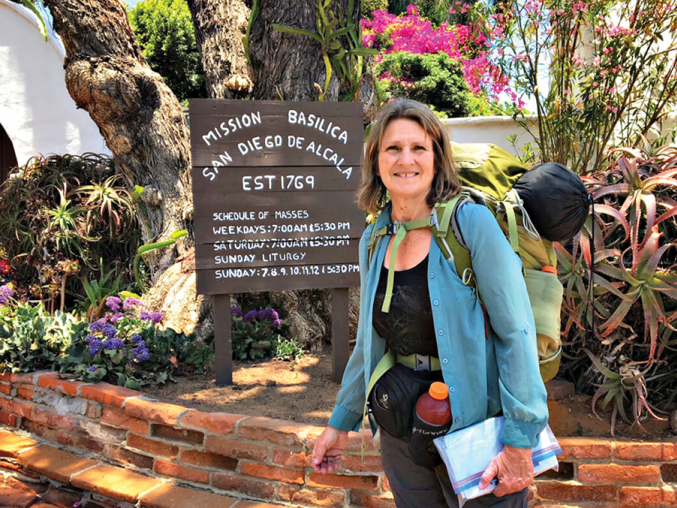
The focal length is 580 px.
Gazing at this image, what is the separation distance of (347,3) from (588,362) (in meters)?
3.20

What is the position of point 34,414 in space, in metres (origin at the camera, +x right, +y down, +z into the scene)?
(-1.91, 1.01, 3.67)

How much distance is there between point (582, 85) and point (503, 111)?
304 cm

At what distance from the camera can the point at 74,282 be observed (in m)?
5.83

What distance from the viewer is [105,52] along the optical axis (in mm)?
4959

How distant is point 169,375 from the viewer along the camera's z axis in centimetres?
379

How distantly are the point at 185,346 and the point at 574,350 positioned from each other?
247 centimetres

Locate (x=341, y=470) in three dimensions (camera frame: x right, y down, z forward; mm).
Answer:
(14, 1040, 2787)

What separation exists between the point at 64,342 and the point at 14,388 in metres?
0.41

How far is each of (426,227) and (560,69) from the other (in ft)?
12.7

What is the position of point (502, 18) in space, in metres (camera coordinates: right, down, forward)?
(1.42, -2.04, 5.03)

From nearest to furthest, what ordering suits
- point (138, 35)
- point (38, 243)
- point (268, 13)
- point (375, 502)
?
point (375, 502) → point (268, 13) → point (38, 243) → point (138, 35)

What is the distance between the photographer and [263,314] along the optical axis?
4429 mm

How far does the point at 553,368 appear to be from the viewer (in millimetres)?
1647

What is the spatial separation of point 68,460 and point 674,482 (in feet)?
10.5

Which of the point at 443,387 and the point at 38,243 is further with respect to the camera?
the point at 38,243

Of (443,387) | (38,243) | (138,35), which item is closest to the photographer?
(443,387)

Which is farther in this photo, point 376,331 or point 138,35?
point 138,35

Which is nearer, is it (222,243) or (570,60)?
(222,243)

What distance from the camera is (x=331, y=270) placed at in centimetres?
385

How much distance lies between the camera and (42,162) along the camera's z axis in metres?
6.33

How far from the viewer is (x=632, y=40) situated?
450cm

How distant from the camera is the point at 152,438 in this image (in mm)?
3177
